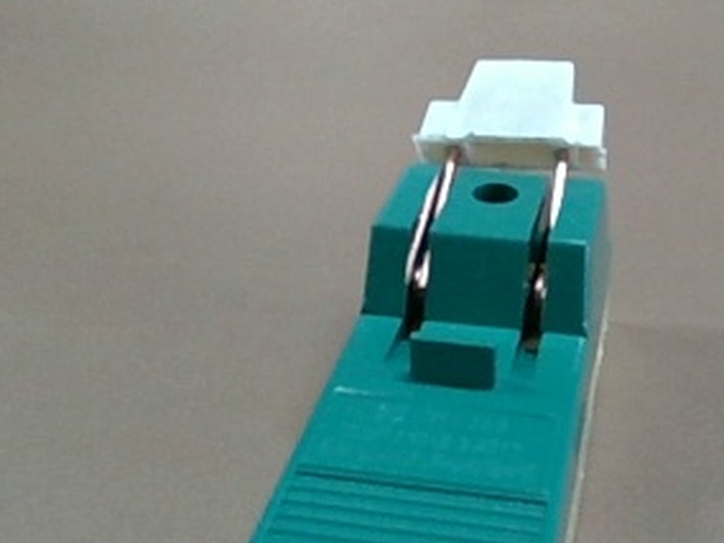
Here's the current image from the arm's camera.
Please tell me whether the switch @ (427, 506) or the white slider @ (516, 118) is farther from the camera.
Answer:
The white slider.
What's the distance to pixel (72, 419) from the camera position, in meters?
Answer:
About 0.217 m.
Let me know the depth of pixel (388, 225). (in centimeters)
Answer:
About 18.3 cm.
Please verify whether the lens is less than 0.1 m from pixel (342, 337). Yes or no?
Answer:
No.
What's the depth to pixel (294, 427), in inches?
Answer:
About 8.2 in.
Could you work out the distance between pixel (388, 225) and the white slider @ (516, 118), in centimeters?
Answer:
About 4.0 cm.
